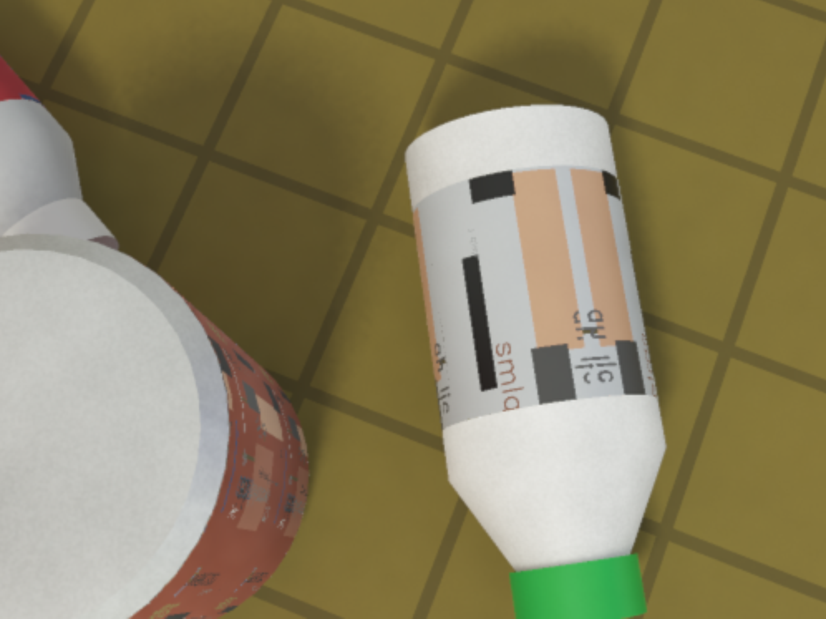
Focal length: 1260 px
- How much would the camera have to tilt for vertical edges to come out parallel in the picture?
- around 78°
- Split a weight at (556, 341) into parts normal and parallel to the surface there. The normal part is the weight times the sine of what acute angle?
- around 85°
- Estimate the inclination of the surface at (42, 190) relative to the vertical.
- around 44°
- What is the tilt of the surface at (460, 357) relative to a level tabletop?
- around 49°
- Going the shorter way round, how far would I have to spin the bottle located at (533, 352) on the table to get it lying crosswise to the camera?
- around 82°
